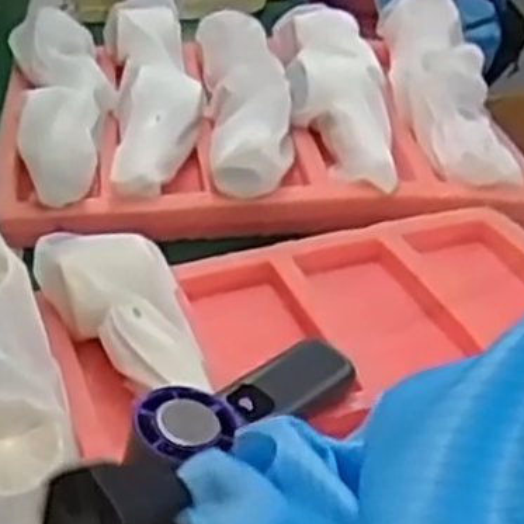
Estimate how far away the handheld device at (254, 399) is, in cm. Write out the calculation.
Edges: (130, 439), (354, 365)
Actual size ≈ 12.4 cm
Apparent size = √((354 − 130)² + (439 − 365)²) = 236 px
Focal length ≈ 1020 px
Depth = focal length × actual size / apparent size = 1020 × 12.4 / 236 = 53.6 cm
